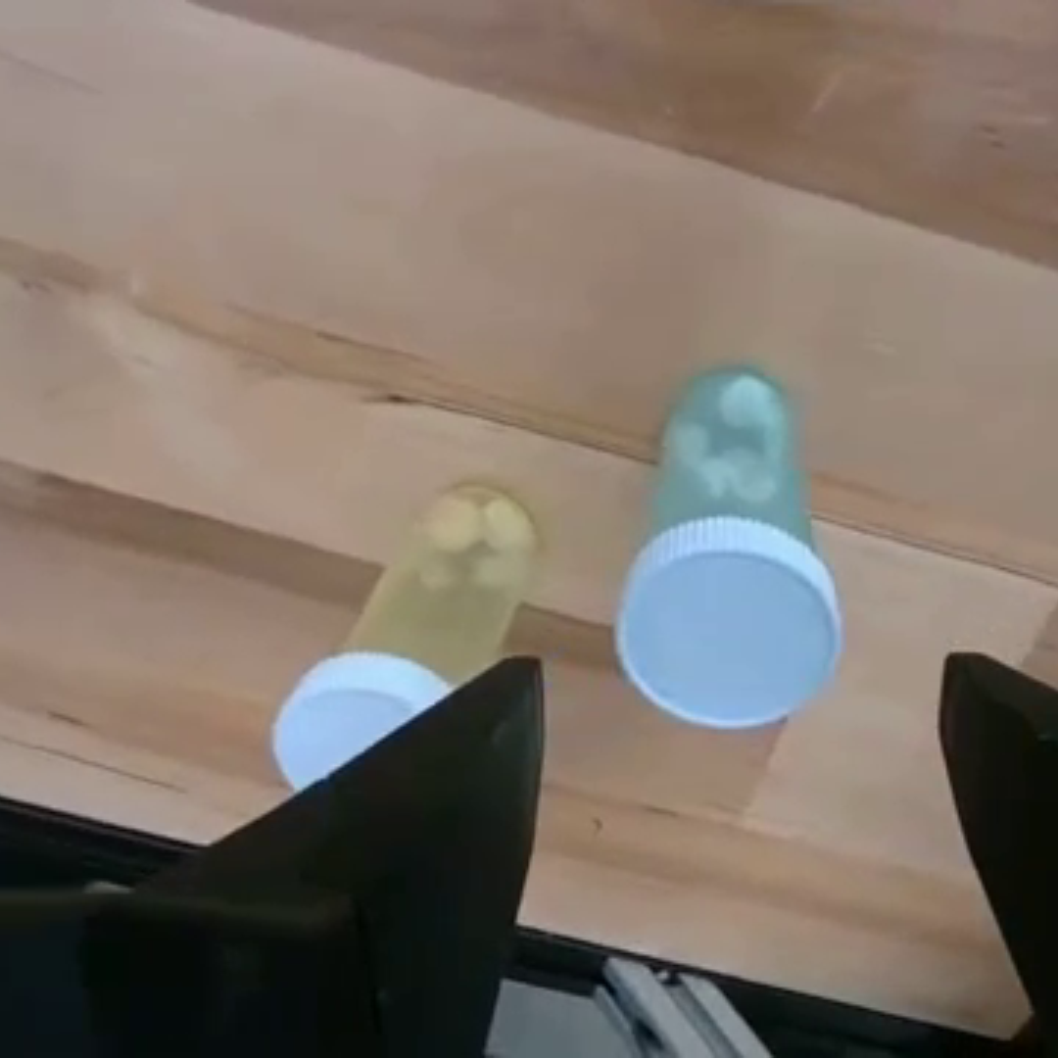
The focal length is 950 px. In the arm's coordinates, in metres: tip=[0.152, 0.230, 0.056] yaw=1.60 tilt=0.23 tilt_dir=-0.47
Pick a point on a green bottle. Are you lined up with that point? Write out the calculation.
Green bottle: pixel (727, 559)
Spot straight below the gripper: (759, 672)
Offset right in the picture ≈ -0.005 m
Offset up in the picture ≈ 0.015 m
Picture right, in the arm's axes = (cos(yaw), sin(yaw)) = (cos(1.60), sin(1.60)) = (-0.029, 1.000)
Picture up, in the arm's axes = (-sin(yaw), cos(yaw)) = (-1.000, -0.029)
Move = offset right × picture right + offset up × picture up = -0.005 × (-0.029, 1.000) + 0.015 × (-1.000, -0.029) = (-0.015, -0.005) m
Goal = tip + move = (0.152, 0.230) + (-0.015, -0.005) = (0.137, 0.225) m
Length of the move = √((-0.015)² + (-0.005)²) = 0.016 m
Lined up (within 0.02 m)? 0.016 < 0.02, so yes
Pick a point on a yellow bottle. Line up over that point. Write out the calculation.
Yellow bottle: pixel (415, 630)
Spot straight below the gripper: (759, 672)
Offset right in the picture ≈ -0.049 m
Offset up in the picture ≈ -0.012 m (measured in the arm's xy plane; from this camera angle, the point appears above the landing spot)
Picture right, in the arm's axes = (cos(yaw), sin(yaw)) = (cos(1.60), sin(1.60)) = (-0.029, 1.000)
Picture up, in the arm's axes = (-sin(yaw), cos(yaw)) = (-1.000, -0.029)
Move = offset right × picture right + offset up × picture up = -0.049 × (-0.029, 1.000) + (-0.012) × (-1.000, -0.029) = (0.013, -0.049) m
Goal = tip + move = (0.152, 0.230) + (0.013, -0.049) = (0.165, 0.181) m
Length of the move = √(0.013² + (-0.049)²) = 0.051 m
Already lined up (within 0.02 m)? 0.051 ≥ 0.02, so no
